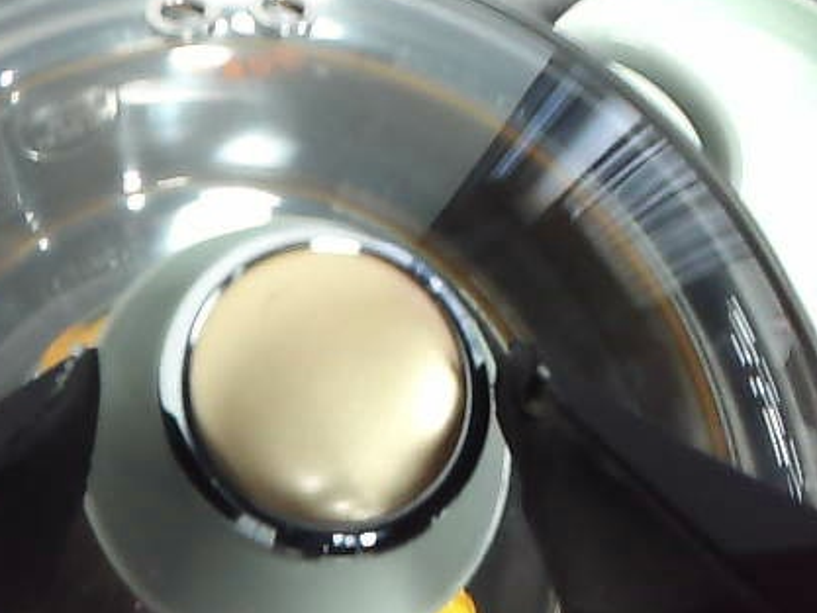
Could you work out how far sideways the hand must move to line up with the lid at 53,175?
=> Left 2.5 in.
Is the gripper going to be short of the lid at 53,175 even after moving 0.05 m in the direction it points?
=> Yes.
